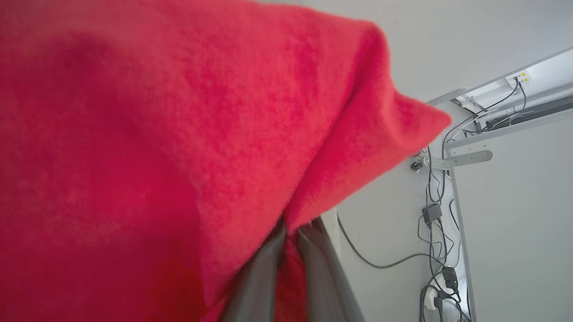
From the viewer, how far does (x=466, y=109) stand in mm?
763

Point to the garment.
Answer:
(134, 133)

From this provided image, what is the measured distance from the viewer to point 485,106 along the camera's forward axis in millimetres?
736
